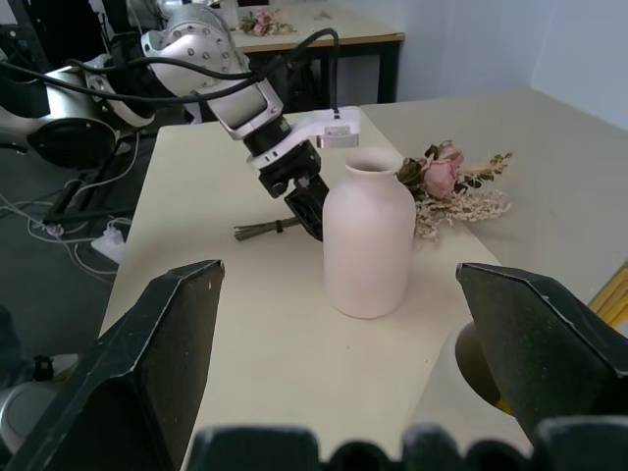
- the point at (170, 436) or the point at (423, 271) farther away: the point at (423, 271)
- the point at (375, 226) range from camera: 29.5 cm
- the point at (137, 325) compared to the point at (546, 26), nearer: the point at (137, 325)
